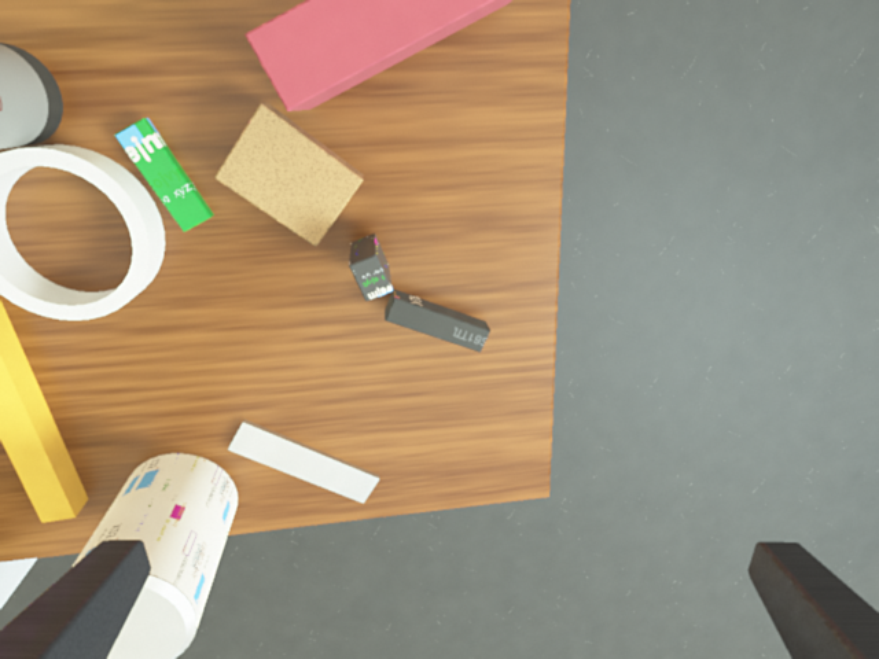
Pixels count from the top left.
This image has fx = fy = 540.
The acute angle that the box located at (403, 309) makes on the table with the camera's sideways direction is 23°.
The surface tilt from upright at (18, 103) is 0°.
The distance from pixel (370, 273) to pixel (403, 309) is 0.053 m.
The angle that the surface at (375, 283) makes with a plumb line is 90°.
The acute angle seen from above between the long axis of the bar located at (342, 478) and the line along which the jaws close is 32°.
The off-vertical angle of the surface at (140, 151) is 90°.
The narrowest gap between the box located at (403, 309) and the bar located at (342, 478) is 0.115 m.
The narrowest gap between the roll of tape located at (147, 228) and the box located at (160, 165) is 0.007 m.
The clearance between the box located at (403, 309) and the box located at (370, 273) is 0.015 m.
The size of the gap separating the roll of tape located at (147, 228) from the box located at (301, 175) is 0.045 m.
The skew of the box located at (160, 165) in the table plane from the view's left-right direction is 63°.
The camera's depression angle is 67°.
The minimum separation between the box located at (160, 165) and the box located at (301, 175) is 0.019 m.
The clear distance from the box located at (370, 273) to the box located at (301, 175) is 0.017 m.
